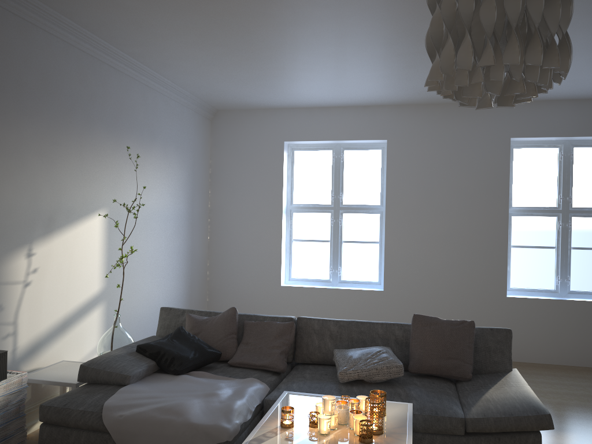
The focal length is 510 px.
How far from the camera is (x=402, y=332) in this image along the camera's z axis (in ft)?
11.6

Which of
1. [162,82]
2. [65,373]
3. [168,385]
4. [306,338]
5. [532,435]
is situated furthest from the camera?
[162,82]

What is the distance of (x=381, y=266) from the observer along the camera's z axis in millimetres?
6043

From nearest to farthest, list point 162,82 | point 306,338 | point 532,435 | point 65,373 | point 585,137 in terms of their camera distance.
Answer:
point 532,435
point 65,373
point 306,338
point 162,82
point 585,137

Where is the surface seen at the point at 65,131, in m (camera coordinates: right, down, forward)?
(-1.65, -0.71, 3.67)

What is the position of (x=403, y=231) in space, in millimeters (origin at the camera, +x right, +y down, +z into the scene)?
(1205, 16, 5762)

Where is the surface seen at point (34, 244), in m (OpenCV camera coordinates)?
(-1.73, 0.10, 3.41)

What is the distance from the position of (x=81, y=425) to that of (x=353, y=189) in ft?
13.8

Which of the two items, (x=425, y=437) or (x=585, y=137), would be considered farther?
(x=585, y=137)

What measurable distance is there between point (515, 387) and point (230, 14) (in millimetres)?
2927

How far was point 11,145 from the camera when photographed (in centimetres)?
319

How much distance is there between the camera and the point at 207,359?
11.0 feet

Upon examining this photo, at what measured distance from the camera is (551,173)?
5652mm

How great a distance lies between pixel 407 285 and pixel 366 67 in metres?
2.50

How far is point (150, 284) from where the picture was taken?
492 cm

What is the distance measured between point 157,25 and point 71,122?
3.09 ft

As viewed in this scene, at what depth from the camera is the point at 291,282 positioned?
20.5 feet

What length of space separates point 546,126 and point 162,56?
396 cm

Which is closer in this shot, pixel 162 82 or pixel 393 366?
pixel 393 366

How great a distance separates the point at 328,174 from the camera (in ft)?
20.4

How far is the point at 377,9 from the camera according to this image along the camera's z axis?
3.27 m

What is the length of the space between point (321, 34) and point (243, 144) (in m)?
2.63

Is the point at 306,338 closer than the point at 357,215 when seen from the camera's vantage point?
Yes
